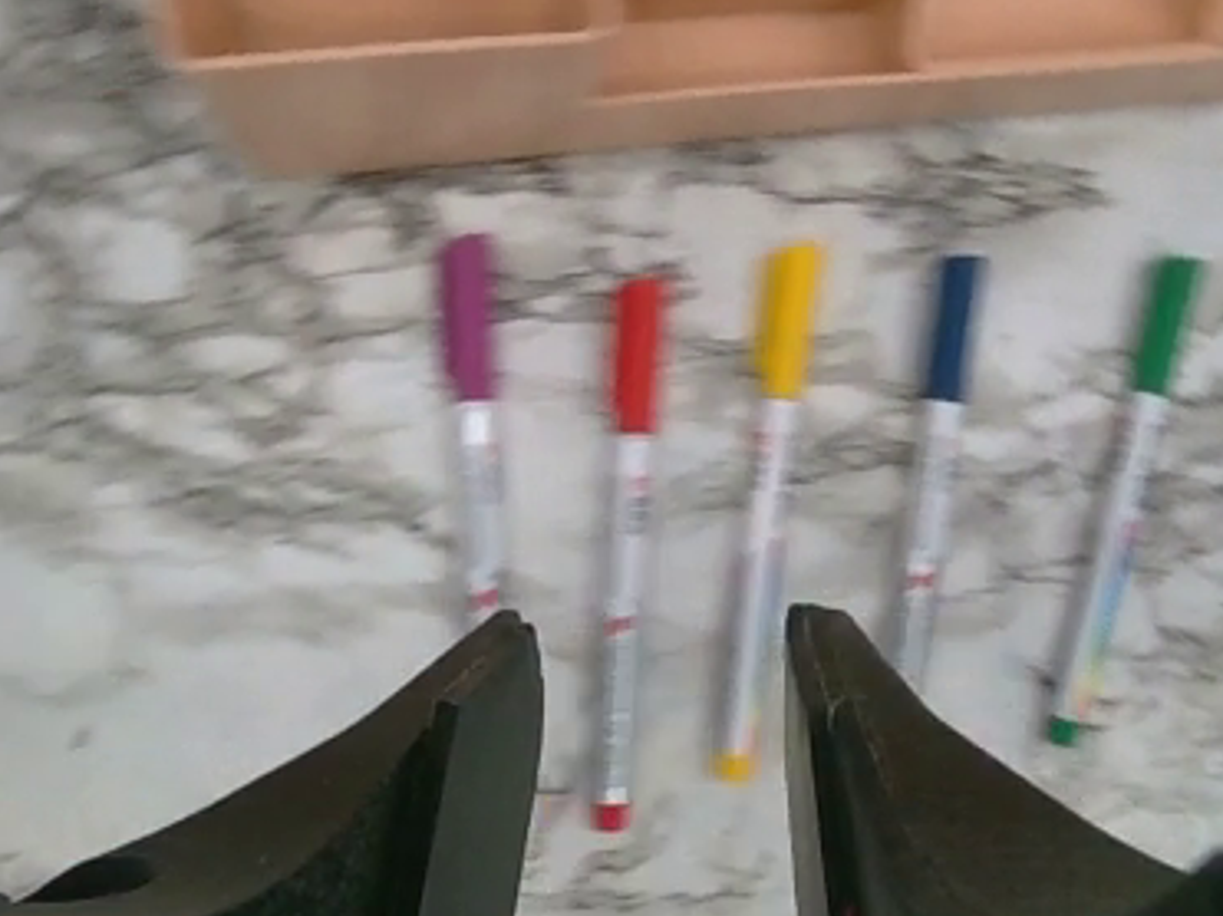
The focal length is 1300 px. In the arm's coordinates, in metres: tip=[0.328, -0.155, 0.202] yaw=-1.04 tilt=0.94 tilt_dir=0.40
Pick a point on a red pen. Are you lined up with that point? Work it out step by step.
Red pen: pixel (637, 301)
Going straight down, the gripper lands at: (559, 586)
Gap right in the picture ≈ 0.019 m
Gap up in the picture ≈ 0.071 m
Picture right, in the arm's axes = (cos(yaw), sin(yaw)) = (cos(-1.04), sin(-1.04)) = (0.506, -0.862)
Picture up, in the arm's axes = (-sin(yaw), cos(yaw)) = (0.862, 0.506)
Move = gap right × picture right + gap up × picture up = 0.019 × (0.506, -0.862) + 0.071 × (0.862, 0.506) = (0.071, 0.020) m
Target = tip + move = (0.328, -0.155) + (0.071, 0.020) = (0.399, -0.135) m
Distance to move = √(0.071² + 0.020²) = 0.074 m
Lined up (within 0.02 m)? 0.074 ≥ 0.02, so no
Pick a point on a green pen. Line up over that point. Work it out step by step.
Green pen: pixel (1181, 275)
Going straight down, the gripper lands at: (559, 586)
Gap right in the picture ≈ 0.168 m
Gap up in the picture ≈ 0.083 m
Picture right, in the arm's axes = (cos(yaw), sin(yaw)) = (cos(-1.04), sin(-1.04)) = (0.506, -0.862)
Picture up, in the arm's axes = (-sin(yaw), cos(yaw)) = (0.862, 0.506)
Move = gap right × picture right + gap up × picture up = 0.168 × (0.506, -0.862) + 0.083 × (0.862, 0.506) = (0.157, -0.103) m
Target = tip + move = (0.328, -0.155) + (0.157, -0.103) = (0.485, -0.258) m
Distance to move = √(0.157² + (-0.103)²) = 0.188 m
Lined up before moving (within 0.02 m)? 0.188 ≥ 0.02, so no
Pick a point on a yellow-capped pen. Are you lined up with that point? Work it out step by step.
Yellow-capped pen: pixel (792, 268)
Going straight down, the gripper lands at: (559, 586)
Gap right in the picture ≈ 0.059 m
Gap up in the picture ≈ 0.081 m
Picture right, in the arm's axes = (cos(yaw), sin(yaw)) = (cos(-1.04), sin(-1.04)) = (0.506, -0.862)
Picture up, in the arm's axes = (-sin(yaw), cos(yaw)) = (0.862, 0.506)
Move = gap right × picture right + gap up × picture up = 0.059 × (0.506, -0.862) + 0.081 × (0.862, 0.506) = (0.100, -0.010) m
Target = tip + move = (0.328, -0.155) + (0.100, -0.010) = (0.428, -0.165) m
Distance to move = √(0.100² + (-0.010)²) = 0.100 m
Lined up (within 0.02 m)? 0.100 ≥ 0.02, so no
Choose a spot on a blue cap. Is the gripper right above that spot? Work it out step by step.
Blue cap: pixel (960, 275)
Going straight down, the gripper lands at: (559, 586)
Gap right in the picture ≈ 0.105 m
Gap up in the picture ≈ 0.081 m
Picture right, in the arm's axes = (cos(yaw), sin(yaw)) = (cos(-1.04), sin(-1.04)) = (0.506, -0.862)
Picture up, in the arm's axes = (-sin(yaw), cos(yaw)) = (0.862, 0.506)
Move = gap right × picture right + gap up × picture up = 0.105 × (0.506, -0.862) + 0.081 × (0.862, 0.506) = (0.123, -0.050) m
Target = tip + move = (0.328, -0.155) + (0.123, -0.050) = (0.451, -0.205) m
Distance to move = √(0.123² + (-0.050)²) = 0.133 m
Lined up (within 0.02 m)? 0.133 ≥ 0.02, so no
